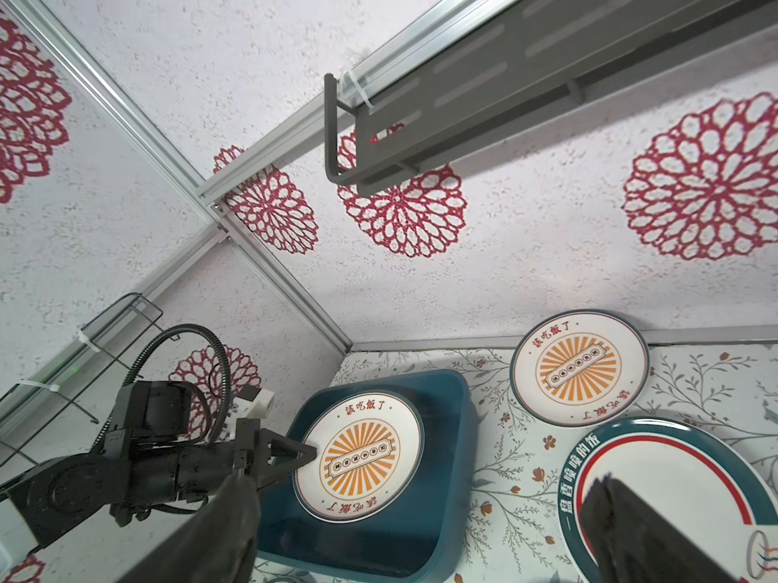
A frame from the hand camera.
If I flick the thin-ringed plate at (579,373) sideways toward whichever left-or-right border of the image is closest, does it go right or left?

Right.

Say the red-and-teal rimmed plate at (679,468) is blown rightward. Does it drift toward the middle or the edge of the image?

The edge.

